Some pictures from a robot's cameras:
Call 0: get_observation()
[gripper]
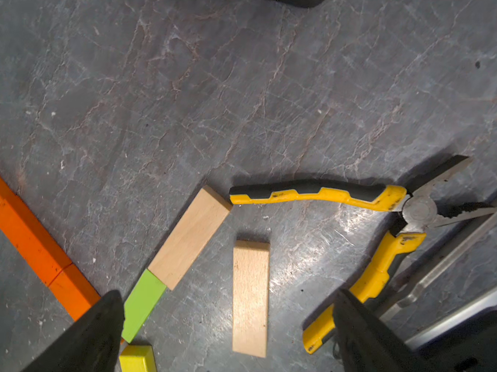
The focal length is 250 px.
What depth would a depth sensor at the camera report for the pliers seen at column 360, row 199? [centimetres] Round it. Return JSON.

{"result_cm": 18}

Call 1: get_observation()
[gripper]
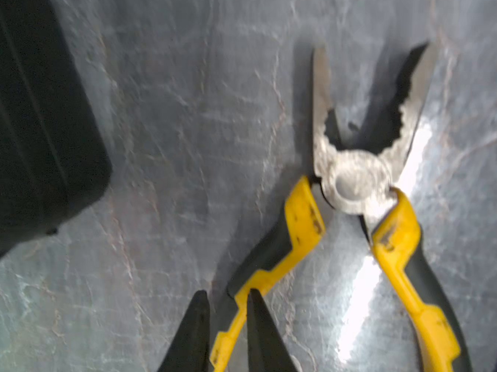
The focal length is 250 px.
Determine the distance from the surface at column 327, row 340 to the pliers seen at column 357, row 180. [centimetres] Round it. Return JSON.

{"result_cm": 8}

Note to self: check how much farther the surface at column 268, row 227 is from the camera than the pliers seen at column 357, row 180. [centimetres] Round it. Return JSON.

{"result_cm": 3}

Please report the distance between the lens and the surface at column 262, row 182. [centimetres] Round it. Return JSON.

{"result_cm": 11}

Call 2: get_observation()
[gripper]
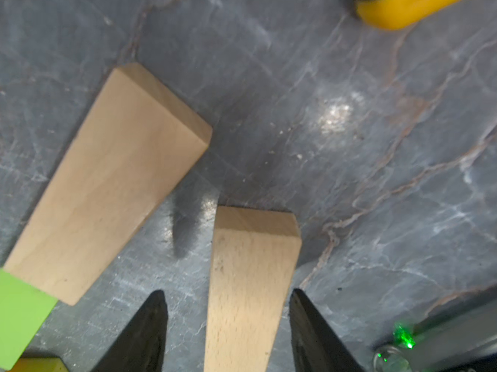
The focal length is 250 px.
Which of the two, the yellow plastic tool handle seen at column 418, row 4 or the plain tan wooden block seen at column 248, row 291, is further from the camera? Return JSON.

{"result": "plain tan wooden block"}

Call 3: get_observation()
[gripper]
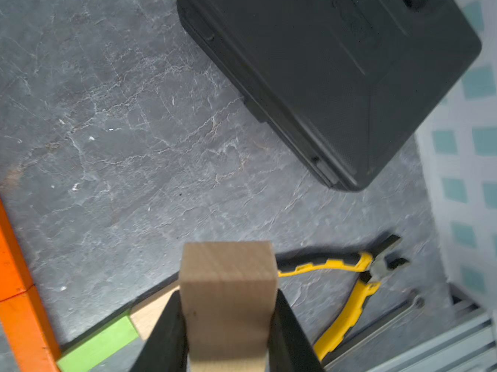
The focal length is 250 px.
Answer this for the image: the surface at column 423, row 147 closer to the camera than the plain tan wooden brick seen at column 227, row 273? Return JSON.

{"result": false}

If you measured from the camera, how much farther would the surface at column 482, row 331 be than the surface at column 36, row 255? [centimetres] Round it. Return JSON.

{"result_cm": 13}

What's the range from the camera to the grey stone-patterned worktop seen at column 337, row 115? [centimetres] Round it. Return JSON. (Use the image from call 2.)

{"result_cm": 8}

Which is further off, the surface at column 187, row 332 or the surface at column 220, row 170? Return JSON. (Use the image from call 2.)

{"result": "surface at column 187, row 332"}

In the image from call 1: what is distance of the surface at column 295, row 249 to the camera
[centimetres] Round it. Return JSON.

{"result_cm": 10}

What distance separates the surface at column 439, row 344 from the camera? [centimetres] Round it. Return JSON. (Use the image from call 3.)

{"result_cm": 36}

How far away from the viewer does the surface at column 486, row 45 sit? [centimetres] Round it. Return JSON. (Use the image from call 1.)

{"result_cm": 8}

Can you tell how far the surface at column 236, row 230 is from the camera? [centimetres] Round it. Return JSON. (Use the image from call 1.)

{"result_cm": 12}

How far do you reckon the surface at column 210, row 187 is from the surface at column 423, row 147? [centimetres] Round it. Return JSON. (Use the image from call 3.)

{"result_cm": 30}

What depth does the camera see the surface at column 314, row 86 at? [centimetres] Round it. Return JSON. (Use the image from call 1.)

{"result_cm": 9}

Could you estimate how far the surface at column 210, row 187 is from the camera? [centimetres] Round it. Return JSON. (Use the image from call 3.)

{"result_cm": 26}

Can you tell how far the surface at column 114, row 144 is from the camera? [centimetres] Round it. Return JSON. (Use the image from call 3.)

{"result_cm": 24}

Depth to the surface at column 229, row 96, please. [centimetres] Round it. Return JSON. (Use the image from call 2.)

{"result_cm": 8}

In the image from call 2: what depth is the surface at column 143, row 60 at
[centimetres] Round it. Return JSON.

{"result_cm": 7}

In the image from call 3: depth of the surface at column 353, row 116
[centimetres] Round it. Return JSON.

{"result_cm": 23}

